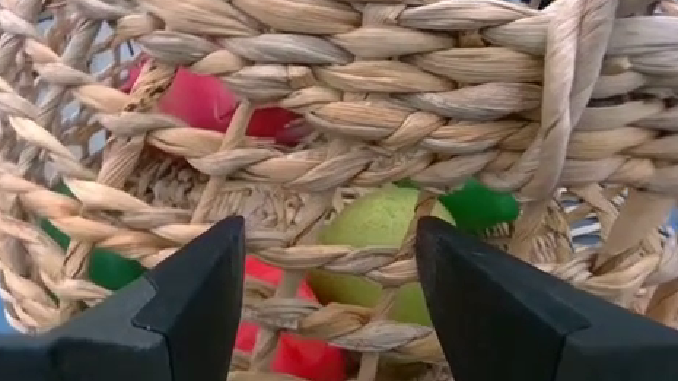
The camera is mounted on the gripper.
Q: left or right for the basket near x=570, y=99
A: Right
Q: Should the gripper go up or down in the onboard camera view so it's aimed squarely at the basket near x=570, y=99?
A: Up
